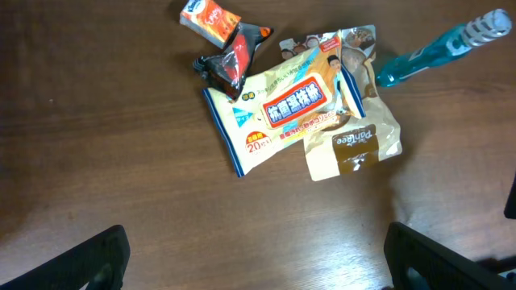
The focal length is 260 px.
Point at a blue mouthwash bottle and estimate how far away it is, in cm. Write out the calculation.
Position in the image: (470, 35)
Endpoints: (437, 39), (448, 61)
Size in the image = √((448 - 437)² + (61 - 39)²) = 25 px
Real size ≈ 3.2 cm
Distance from the camera = focal length × real size / size in the image = 260 × 3.2 / 25 = 33.3 cm
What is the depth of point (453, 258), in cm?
6.7
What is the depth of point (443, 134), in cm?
47.5
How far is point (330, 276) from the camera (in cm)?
40.6
